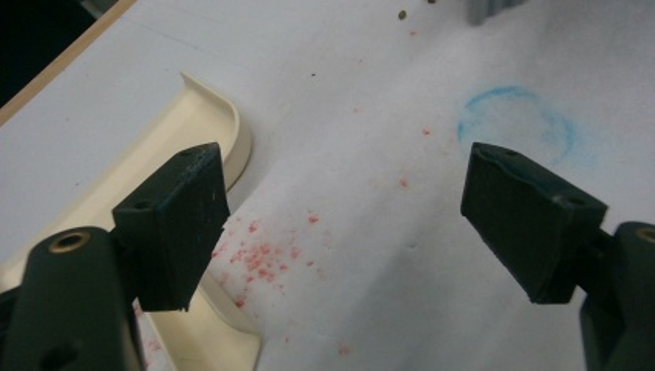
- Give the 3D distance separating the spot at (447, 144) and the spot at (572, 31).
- 3.3 in.
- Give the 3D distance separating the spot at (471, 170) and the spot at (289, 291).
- 3.7 in.
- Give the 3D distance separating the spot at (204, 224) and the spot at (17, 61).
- 69.9 in.
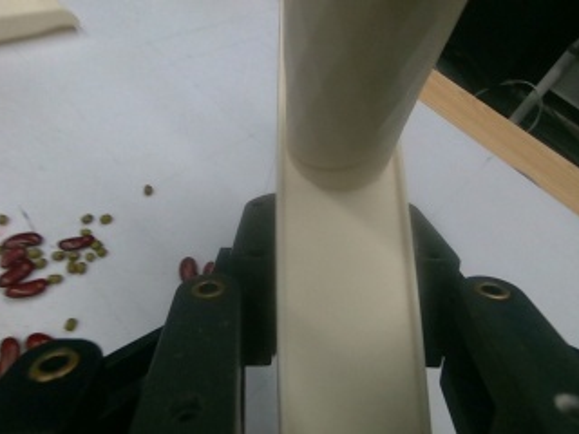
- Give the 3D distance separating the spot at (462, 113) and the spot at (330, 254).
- 13.2 in.
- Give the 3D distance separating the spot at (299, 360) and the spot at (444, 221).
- 8.3 in.
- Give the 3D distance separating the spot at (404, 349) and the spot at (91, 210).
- 7.3 in.
